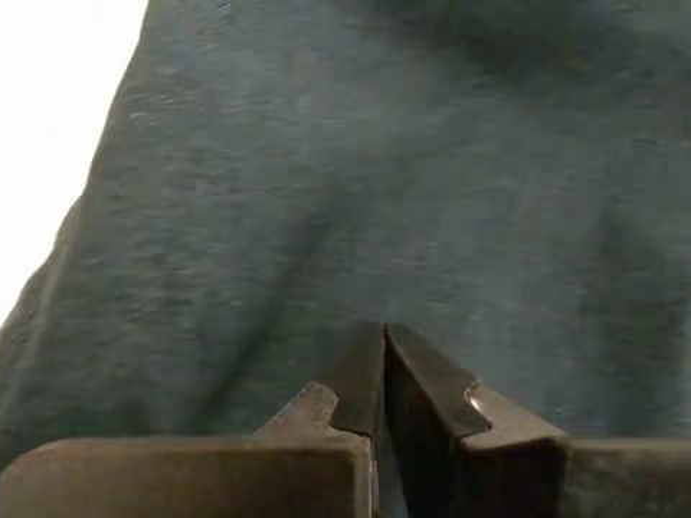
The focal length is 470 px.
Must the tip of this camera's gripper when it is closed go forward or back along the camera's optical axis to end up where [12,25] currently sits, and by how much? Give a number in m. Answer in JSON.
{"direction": "forward", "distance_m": 0.031}

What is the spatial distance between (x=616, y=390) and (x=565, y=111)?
0.260 ft

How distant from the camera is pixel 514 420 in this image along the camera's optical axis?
6.2cm

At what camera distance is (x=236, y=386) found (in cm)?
10.4

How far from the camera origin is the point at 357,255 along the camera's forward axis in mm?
114

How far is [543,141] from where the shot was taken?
0.132m

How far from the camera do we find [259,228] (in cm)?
10.8

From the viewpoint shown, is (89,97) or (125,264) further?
(89,97)

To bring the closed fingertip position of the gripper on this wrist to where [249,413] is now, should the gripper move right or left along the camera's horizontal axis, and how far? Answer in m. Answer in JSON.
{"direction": "left", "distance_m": 0.030}

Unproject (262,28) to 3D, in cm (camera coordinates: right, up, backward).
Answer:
(-2.1, 5.9, -11.8)

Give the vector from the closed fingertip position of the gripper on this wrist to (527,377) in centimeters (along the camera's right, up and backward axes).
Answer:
(4.0, -1.1, -1.4)

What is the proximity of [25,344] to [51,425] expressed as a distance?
0.019m

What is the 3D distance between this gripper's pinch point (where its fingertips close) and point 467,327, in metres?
0.024

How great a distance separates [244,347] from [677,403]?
0.387ft

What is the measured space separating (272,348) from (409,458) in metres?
0.041

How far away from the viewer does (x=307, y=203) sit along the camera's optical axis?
0.112m

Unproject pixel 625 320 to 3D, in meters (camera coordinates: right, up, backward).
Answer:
(0.078, -0.017, -0.131)

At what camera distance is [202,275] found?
4.01 inches

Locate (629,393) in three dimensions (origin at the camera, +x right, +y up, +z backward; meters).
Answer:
(0.078, -0.037, -0.128)

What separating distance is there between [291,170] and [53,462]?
86mm

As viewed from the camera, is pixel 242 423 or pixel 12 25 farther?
pixel 12 25

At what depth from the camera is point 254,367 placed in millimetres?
106

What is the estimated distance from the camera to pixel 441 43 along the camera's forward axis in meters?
0.128

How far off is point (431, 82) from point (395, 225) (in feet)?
0.139
